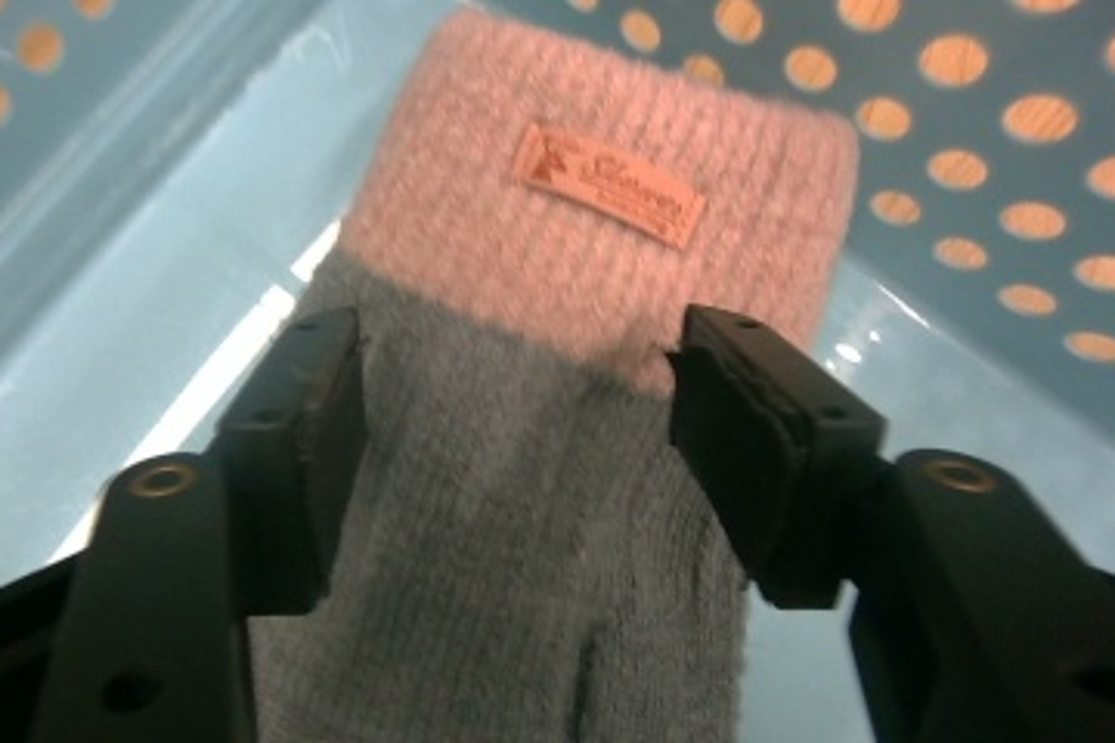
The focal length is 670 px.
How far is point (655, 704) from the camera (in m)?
0.108
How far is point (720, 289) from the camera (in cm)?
12.2
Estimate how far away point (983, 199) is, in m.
0.117
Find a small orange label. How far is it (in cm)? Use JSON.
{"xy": [571, 165], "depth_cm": 12.7}
